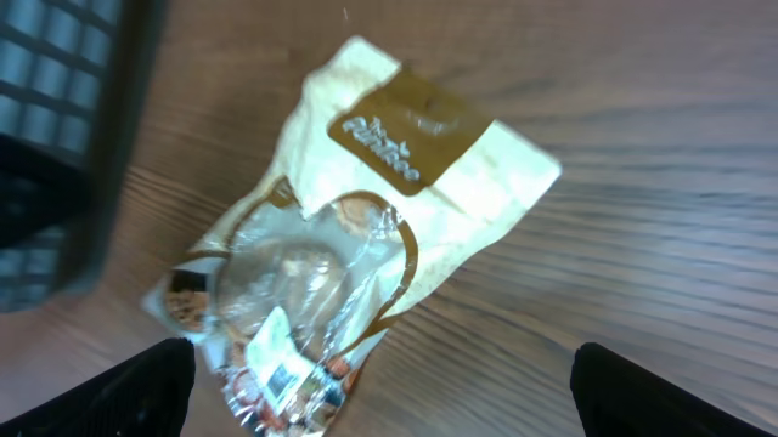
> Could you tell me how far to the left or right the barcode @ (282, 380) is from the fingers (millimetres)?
left by 57 mm
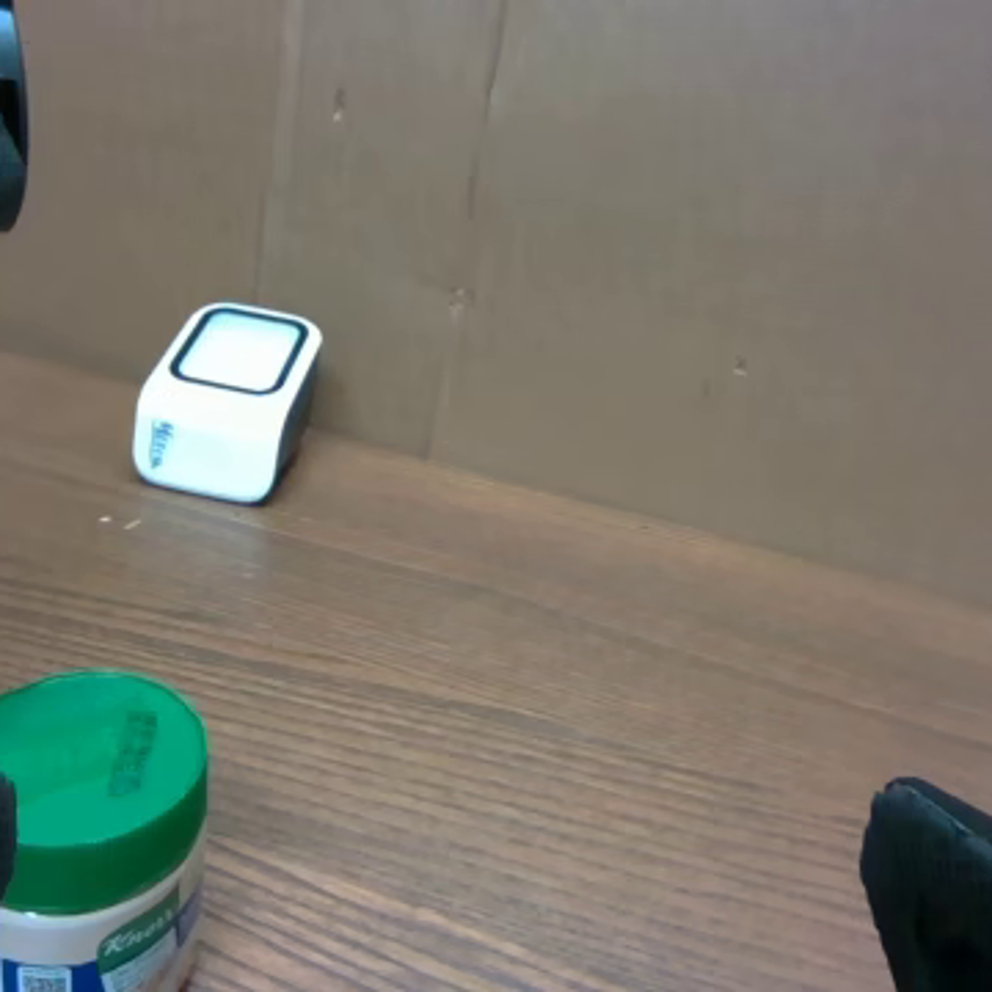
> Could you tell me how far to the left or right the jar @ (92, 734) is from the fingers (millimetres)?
left by 95 mm
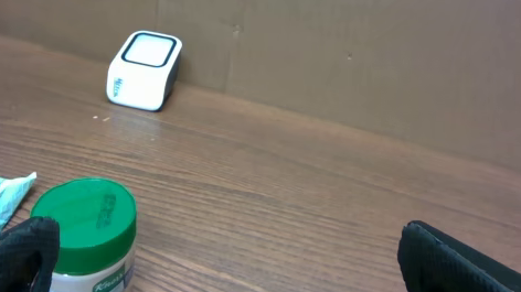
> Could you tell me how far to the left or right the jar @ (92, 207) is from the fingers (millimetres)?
left by 92 mm
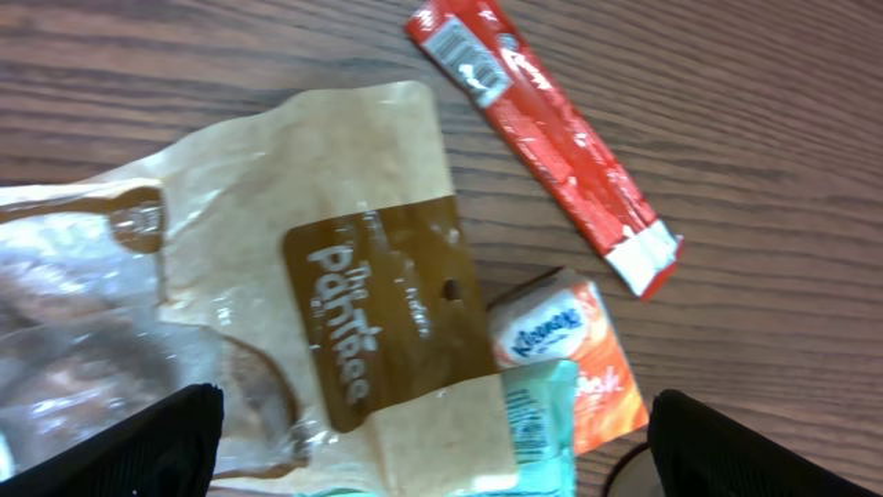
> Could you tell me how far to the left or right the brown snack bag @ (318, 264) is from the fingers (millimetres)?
left by 39 mm
